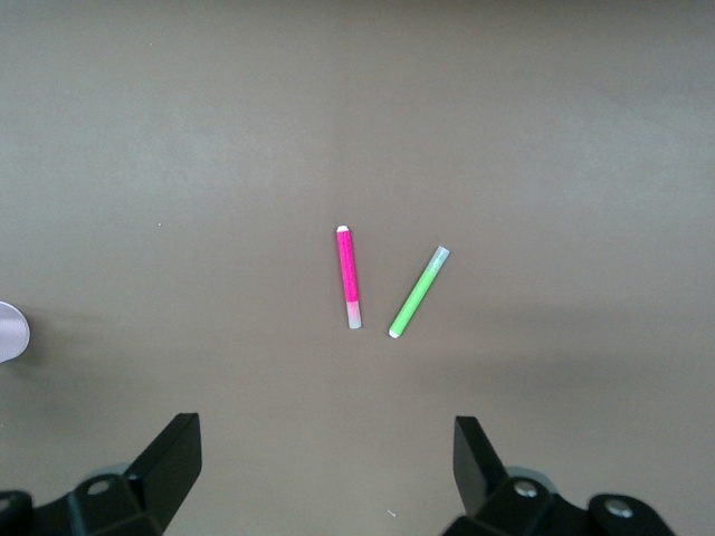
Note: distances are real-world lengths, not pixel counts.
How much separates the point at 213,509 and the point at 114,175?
0.478 metres

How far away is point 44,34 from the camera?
1.741ft

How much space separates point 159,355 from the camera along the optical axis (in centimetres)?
58.1

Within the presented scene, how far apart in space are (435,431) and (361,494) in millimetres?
138

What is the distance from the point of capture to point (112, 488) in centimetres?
10.6

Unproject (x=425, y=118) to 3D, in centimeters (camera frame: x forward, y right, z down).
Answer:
(53.4, 8.0, -18.7)

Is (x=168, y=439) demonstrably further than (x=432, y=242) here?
No

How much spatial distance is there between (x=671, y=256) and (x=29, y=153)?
835mm

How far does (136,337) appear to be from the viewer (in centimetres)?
57.9

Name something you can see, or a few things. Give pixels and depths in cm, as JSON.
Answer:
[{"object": "pink holder", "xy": [10, 332], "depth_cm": 55.6}]

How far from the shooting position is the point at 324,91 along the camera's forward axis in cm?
53.2

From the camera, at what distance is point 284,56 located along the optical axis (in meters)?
0.528

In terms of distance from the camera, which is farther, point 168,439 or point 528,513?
point 168,439

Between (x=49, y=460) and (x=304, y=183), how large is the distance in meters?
0.531

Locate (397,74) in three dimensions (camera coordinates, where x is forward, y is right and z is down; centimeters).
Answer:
(52.8, 4.5, -24.0)

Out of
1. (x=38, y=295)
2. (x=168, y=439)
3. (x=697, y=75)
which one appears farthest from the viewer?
(x=38, y=295)

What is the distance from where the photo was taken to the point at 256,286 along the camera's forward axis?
0.566 m

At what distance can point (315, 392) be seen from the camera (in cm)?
58.3
